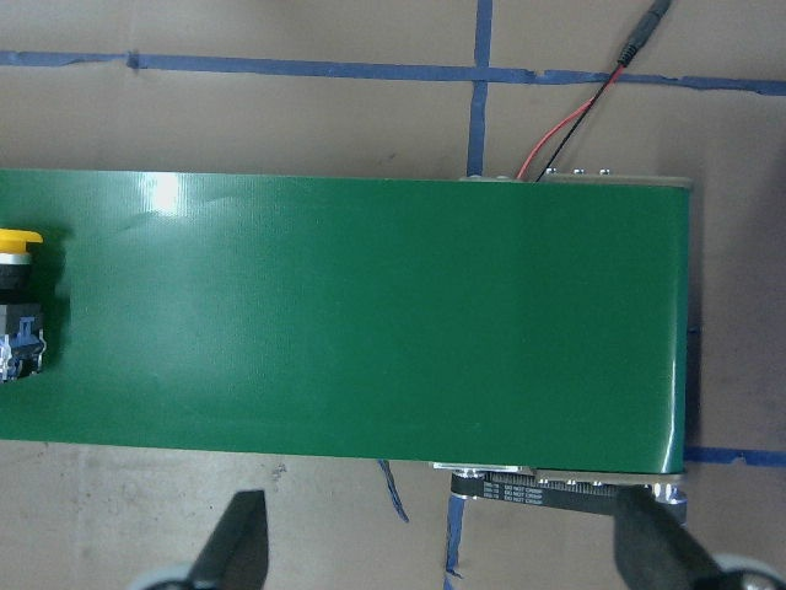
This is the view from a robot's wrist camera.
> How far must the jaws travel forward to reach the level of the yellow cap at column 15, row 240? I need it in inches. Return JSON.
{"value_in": 6.0}
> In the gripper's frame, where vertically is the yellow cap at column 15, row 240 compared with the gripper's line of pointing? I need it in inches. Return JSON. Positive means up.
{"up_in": 2.8}
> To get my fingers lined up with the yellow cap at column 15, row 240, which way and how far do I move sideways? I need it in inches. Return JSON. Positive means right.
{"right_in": -8.5}
